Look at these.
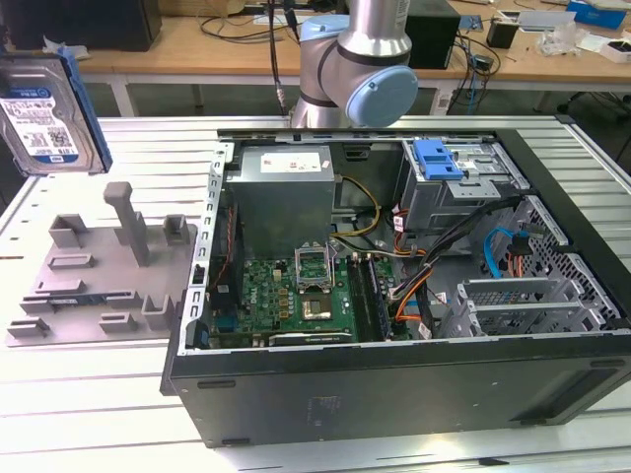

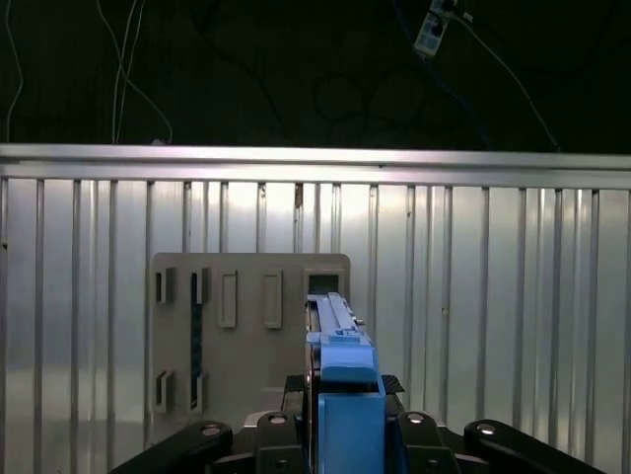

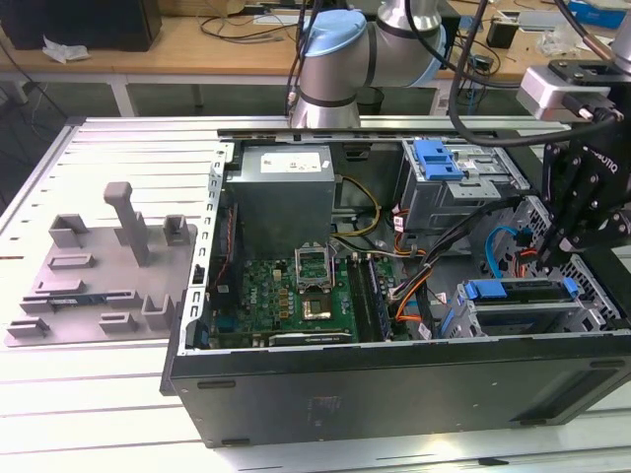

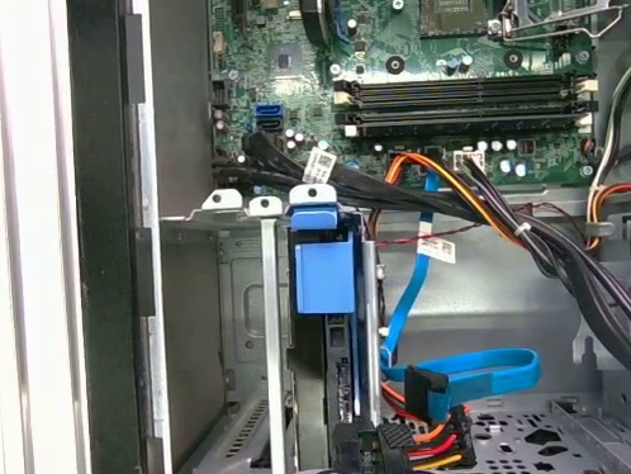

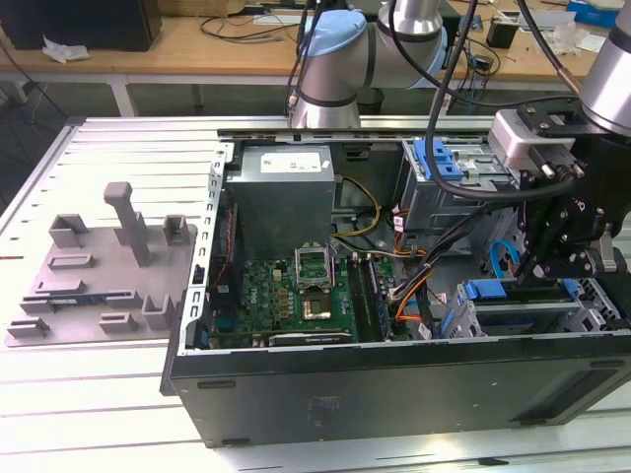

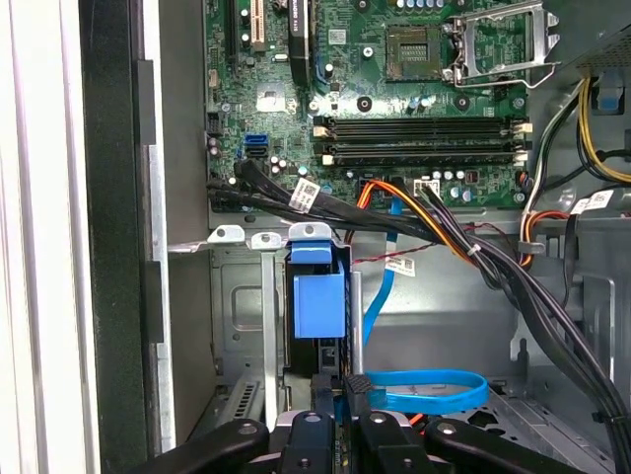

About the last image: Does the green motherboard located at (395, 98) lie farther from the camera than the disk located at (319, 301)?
Yep
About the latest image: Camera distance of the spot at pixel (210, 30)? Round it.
12 inches, roughly.
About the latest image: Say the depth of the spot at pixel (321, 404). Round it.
It's about 5 inches away.
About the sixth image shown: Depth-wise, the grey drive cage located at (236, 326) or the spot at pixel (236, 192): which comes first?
The spot at pixel (236, 192).
